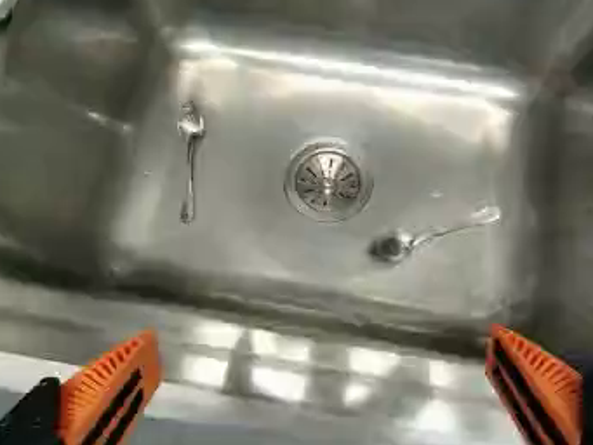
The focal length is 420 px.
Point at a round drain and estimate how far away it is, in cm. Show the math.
Pixel: (322, 181)
Endpoints: (299, 152), (351, 215)
Span in pixels = sqrt((351 - 299)**2 + (215 - 152)**2) = 82 px
Actual span ~ 10.4 cm
Depth = focal length * actual span / span in pixels = 420 * 10.4 / 82 = 53.3 cm
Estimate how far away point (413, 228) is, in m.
0.501
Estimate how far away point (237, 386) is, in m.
0.274
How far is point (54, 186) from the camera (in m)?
0.394
